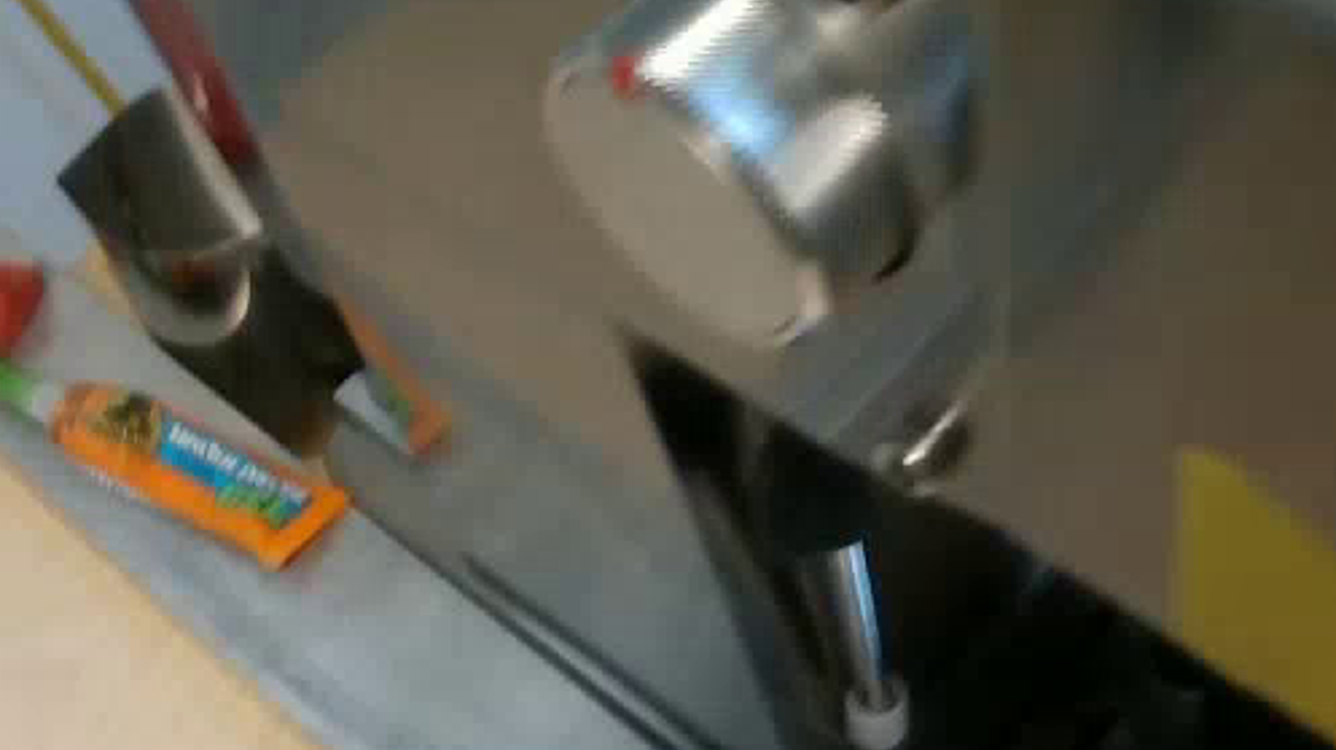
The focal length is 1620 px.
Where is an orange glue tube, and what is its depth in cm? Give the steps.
Location: (200, 463)
Edge pixels: (124, 488), (162, 408)
Apparent size = √((162 − 124)² + (488 − 408)²) = 89 px
True size ≈ 2.3 cm
Distance = focal length × true size ÷ apparent size = 1620 × 2.3 ÷ 89 = 41.9 cm
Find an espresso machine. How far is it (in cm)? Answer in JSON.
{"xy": [1248, 342], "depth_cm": 14.3}
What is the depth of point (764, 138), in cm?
14.9
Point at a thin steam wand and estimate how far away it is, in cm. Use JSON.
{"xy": [861, 638], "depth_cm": 31.0}
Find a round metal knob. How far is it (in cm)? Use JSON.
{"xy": [751, 141], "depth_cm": 14.8}
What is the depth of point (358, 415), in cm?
42.9
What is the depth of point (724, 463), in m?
0.261
